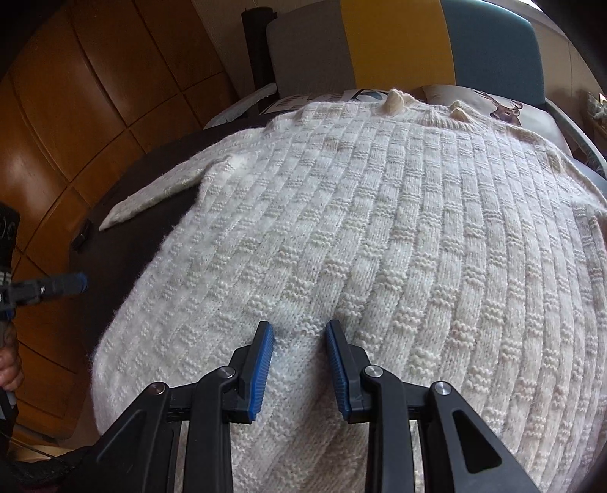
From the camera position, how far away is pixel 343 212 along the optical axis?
162 mm

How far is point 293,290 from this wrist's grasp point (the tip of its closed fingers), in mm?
23

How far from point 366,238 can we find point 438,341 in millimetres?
78

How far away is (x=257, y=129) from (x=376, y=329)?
335 mm

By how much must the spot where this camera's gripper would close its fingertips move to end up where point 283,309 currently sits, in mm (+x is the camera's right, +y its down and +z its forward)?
(-10, -11, 3)

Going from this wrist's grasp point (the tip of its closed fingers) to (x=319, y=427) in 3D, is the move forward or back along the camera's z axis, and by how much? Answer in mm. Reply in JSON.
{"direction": "back", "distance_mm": 38}

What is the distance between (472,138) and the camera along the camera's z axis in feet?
0.54

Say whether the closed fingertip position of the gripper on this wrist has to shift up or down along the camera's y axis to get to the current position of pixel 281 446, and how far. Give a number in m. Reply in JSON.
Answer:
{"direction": "down", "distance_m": 0.054}

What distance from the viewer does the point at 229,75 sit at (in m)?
1.08

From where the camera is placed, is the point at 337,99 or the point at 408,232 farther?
the point at 337,99

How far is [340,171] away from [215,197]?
0.402ft

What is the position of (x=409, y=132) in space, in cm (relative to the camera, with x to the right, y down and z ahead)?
(11.9, -14.2, 20.1)

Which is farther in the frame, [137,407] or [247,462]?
[247,462]

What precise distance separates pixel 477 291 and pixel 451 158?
5.31 inches

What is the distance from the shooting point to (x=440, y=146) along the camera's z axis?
6.92 inches

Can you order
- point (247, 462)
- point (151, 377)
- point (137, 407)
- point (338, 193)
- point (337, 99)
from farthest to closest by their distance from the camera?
point (337, 99) → point (338, 193) → point (151, 377) → point (247, 462) → point (137, 407)

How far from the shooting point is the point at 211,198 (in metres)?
0.21

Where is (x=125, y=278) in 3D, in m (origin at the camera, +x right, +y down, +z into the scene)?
(-0.227, 0.018, 0.244)

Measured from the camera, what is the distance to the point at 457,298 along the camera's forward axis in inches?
4.07

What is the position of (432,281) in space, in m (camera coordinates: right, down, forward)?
(0.074, 0.010, 0.114)

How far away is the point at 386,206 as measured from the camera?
15.4cm

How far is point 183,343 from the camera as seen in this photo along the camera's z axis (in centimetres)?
13.4

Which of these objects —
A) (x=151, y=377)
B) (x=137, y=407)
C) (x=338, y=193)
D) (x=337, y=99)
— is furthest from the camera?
(x=337, y=99)

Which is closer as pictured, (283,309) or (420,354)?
(420,354)

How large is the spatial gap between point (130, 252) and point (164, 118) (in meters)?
1.06

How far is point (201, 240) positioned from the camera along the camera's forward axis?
18.6cm

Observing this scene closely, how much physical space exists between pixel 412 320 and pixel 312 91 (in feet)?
3.28
